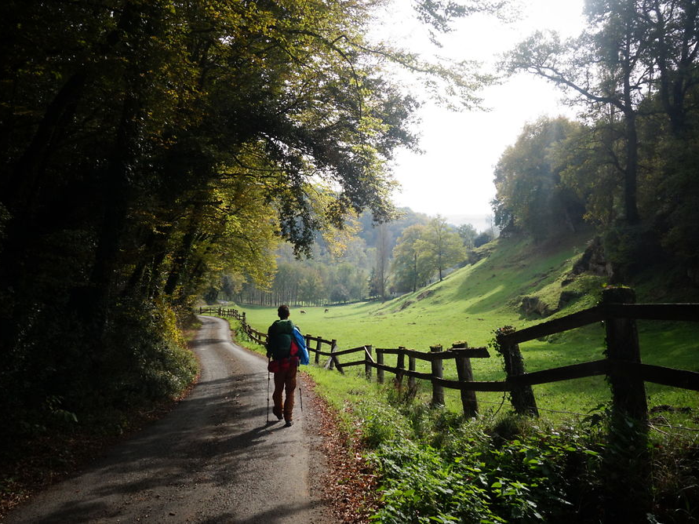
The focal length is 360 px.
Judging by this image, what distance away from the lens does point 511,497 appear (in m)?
3.42

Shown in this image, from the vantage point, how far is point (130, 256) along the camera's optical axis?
11.3 metres

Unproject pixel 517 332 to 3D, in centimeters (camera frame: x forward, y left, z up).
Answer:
(547, -254, -106)

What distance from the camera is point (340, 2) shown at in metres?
9.31

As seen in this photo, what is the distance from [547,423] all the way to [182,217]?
13452 millimetres

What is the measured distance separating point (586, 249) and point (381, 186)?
2118cm

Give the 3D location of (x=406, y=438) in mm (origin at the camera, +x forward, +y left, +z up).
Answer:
(6085, -961, -2948)

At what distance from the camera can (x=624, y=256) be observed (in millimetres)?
18766

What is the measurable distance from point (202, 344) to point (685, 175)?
94.6 feet

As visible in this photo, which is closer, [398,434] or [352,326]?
[398,434]

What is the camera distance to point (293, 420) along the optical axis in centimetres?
812

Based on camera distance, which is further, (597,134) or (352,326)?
(352,326)

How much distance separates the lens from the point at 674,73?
1841 cm

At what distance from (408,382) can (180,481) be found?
17.6 ft

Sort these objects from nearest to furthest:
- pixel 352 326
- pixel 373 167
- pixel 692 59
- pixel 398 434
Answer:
pixel 398 434 < pixel 373 167 < pixel 692 59 < pixel 352 326

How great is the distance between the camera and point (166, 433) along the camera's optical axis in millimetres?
7611

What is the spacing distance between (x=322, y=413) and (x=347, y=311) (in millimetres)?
68004

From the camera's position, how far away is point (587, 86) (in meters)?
20.6

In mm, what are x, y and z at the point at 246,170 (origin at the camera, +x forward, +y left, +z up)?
(14241, 3987, 3552)

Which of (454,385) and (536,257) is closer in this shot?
(454,385)

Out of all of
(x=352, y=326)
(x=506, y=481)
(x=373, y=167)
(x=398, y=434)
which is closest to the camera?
(x=506, y=481)

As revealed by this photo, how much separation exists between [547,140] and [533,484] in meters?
49.0

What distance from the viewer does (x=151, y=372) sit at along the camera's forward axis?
35.0ft
